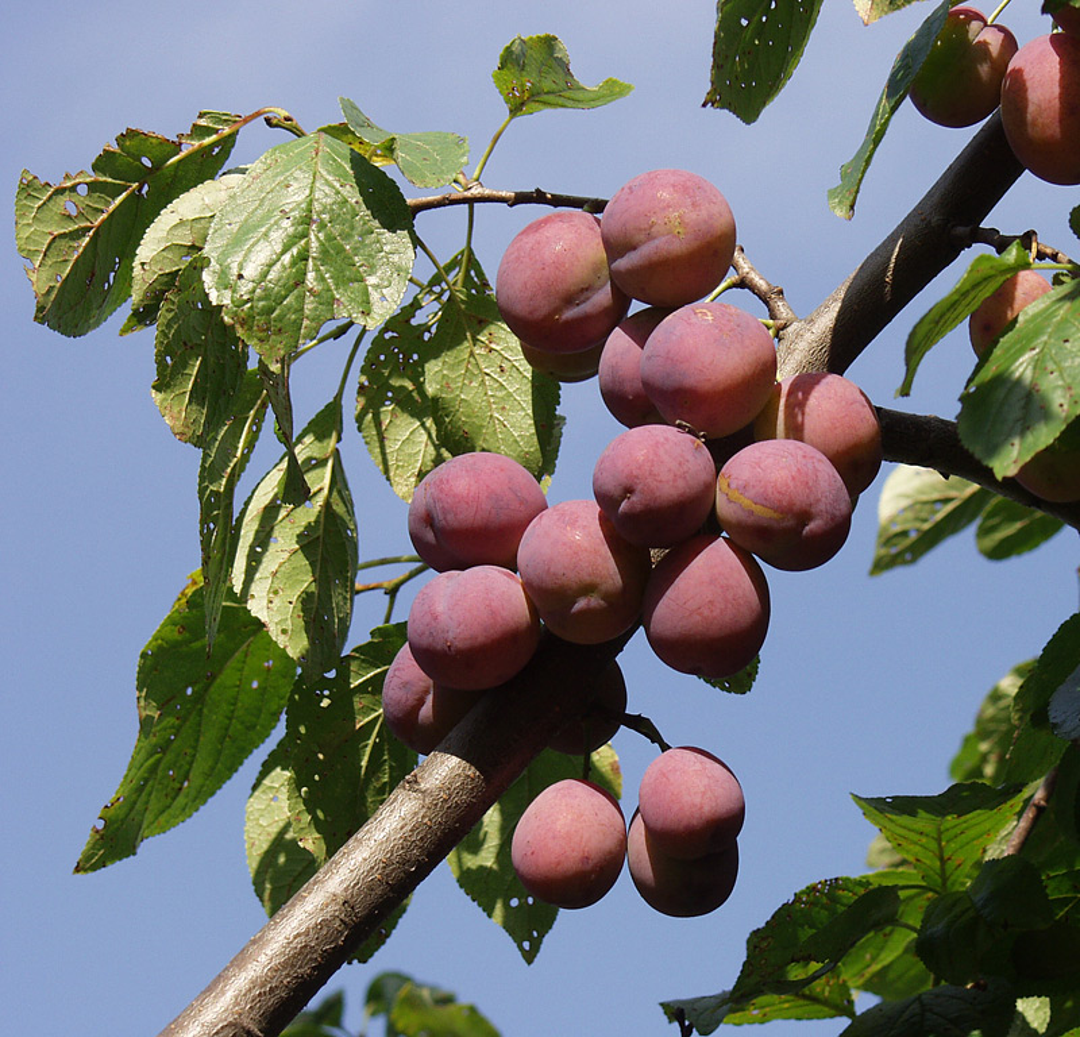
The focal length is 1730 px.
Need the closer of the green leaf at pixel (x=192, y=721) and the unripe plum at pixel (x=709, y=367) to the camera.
Going with the unripe plum.
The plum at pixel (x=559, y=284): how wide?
About 40 mm, judging by the image.
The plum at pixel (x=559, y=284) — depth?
About 484 mm.
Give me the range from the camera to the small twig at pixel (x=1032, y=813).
The camera is 548 mm from the small twig at pixel (x=1032, y=813).
